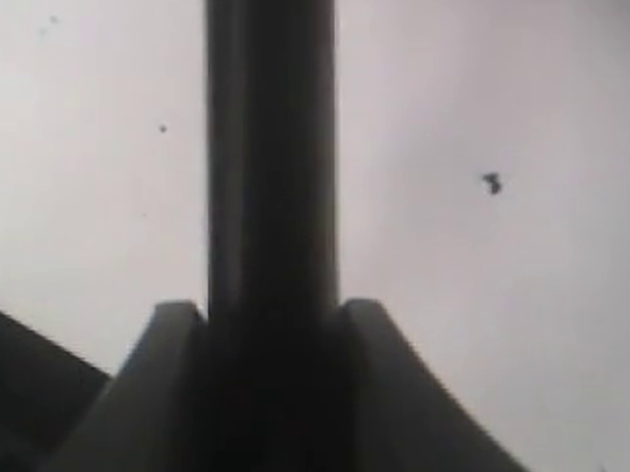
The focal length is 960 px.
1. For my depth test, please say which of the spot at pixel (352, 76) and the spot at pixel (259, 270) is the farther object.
The spot at pixel (352, 76)
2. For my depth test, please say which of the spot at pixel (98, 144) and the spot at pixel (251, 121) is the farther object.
The spot at pixel (98, 144)
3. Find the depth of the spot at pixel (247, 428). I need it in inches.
3.9 inches
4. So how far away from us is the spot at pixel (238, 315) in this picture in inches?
3.9 inches
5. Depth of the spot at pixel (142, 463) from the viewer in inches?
3.2 inches
